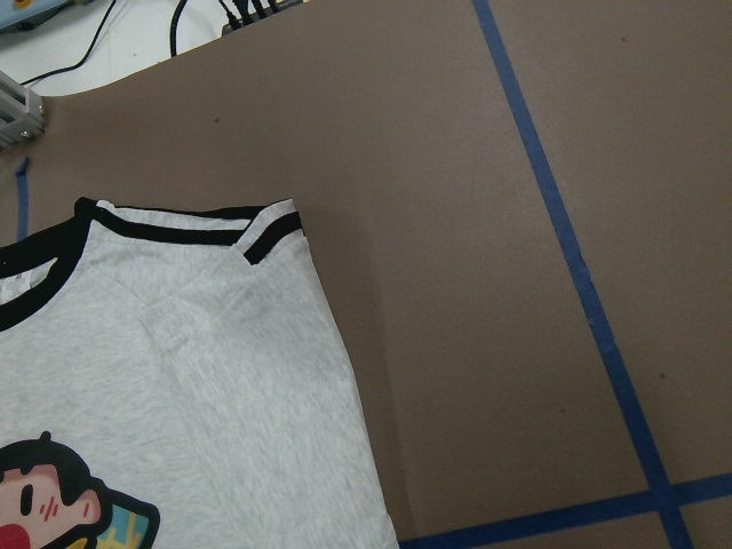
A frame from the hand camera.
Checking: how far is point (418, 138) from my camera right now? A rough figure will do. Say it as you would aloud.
Thirty-seven centimetres

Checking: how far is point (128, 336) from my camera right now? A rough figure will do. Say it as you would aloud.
Thirty-eight centimetres

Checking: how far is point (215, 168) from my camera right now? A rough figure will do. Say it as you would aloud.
Forty centimetres

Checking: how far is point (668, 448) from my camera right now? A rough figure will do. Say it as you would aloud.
Twenty-seven centimetres

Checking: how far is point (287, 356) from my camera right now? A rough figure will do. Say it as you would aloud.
Thirty-three centimetres

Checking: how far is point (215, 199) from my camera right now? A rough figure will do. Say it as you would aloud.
Forty centimetres

